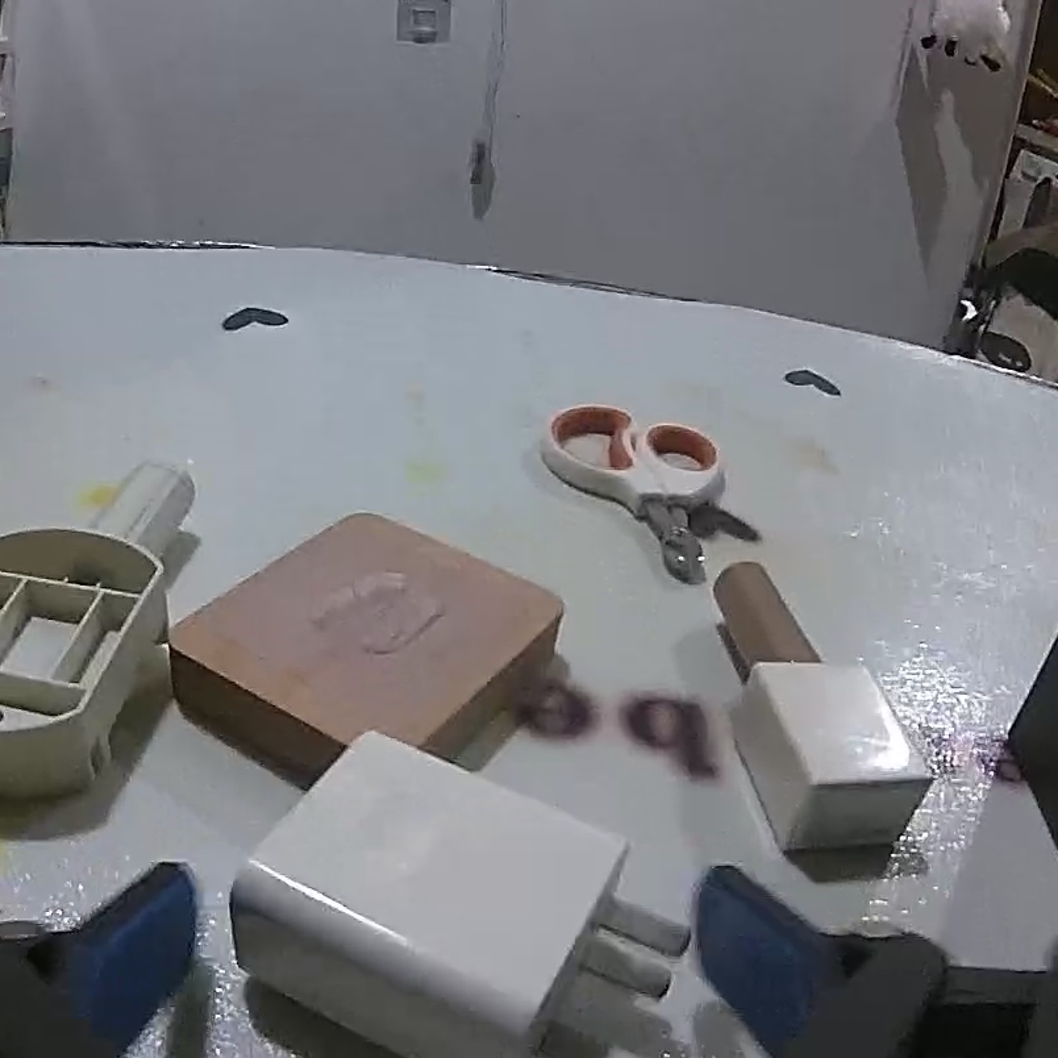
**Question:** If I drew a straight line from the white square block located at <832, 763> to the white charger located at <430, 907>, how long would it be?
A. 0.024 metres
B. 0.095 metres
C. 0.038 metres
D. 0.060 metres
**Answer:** B

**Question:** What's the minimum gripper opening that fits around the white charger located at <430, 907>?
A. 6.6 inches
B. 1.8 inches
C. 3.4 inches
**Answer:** B

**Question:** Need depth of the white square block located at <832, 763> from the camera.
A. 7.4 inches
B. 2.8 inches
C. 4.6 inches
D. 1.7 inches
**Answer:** A

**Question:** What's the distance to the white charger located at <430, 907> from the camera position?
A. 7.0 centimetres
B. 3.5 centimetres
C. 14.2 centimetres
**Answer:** C

